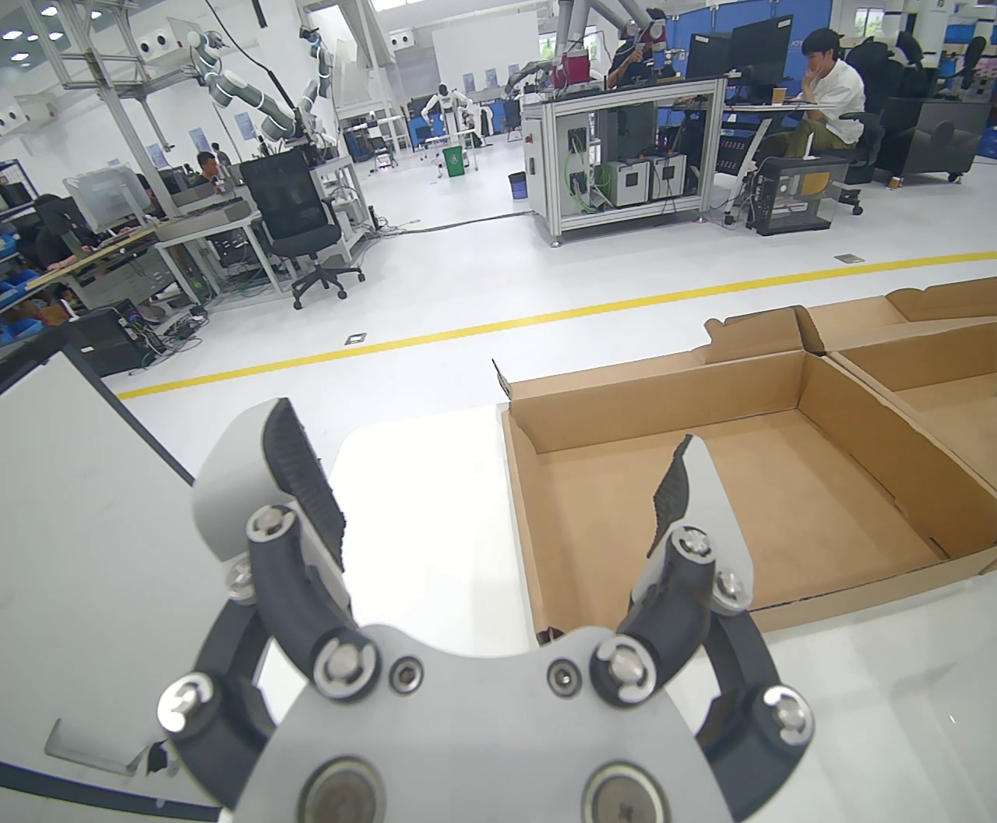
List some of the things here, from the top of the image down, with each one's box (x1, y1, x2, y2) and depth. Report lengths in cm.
- whiteboard: [432, 11, 540, 92], 460.7 cm
- black computer monitor: [730, 15, 794, 87], 206.7 cm
- black computer monitor: [685, 33, 731, 79], 243.9 cm
- white desk: [724, 100, 819, 220], 220.3 cm
- black armchair: [820, 112, 885, 215], 260.4 cm
- green trash bin: [443, 146, 465, 178], 522.2 cm
- black office chair: [241, 150, 365, 309], 275.6 cm
- blue trash bin: [508, 171, 528, 200], 394.7 cm
- black computer tower: [60, 301, 155, 377], 262.7 cm
- brown cardboard box: [503, 307, 997, 632], 30.0 cm

